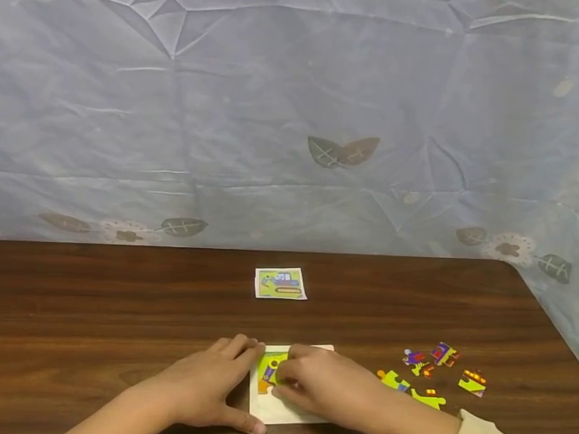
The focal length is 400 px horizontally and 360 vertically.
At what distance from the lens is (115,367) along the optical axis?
0.474m

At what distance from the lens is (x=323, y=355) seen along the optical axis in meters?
0.411

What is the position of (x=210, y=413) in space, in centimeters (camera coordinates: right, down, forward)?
(-7.7, 21.2, 37.9)

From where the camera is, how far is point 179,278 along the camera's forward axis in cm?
60.5

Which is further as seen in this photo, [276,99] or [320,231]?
[320,231]

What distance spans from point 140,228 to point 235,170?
0.196 meters

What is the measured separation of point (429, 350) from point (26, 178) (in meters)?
0.586

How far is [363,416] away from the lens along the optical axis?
0.356m

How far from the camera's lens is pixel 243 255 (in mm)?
664

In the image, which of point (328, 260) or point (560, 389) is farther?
point (328, 260)

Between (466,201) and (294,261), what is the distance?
28.8 centimetres

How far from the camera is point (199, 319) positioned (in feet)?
1.790

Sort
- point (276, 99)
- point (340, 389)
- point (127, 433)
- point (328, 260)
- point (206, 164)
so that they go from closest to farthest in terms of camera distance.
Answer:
1. point (127, 433)
2. point (340, 389)
3. point (276, 99)
4. point (206, 164)
5. point (328, 260)

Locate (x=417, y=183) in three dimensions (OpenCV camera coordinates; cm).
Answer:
(18.2, -5.2, 57.6)

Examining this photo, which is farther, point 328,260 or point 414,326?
point 328,260

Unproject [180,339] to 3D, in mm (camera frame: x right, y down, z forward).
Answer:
(-142, 177, 520)

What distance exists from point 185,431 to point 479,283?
517 mm

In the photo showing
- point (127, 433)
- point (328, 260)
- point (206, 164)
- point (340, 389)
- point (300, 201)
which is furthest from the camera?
point (328, 260)

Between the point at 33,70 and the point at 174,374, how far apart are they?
36.7 centimetres

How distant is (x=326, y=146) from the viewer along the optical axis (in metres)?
0.519

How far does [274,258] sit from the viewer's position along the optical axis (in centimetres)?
66.4

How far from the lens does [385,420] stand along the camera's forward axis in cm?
34.6

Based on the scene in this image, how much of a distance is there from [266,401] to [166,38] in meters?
0.438
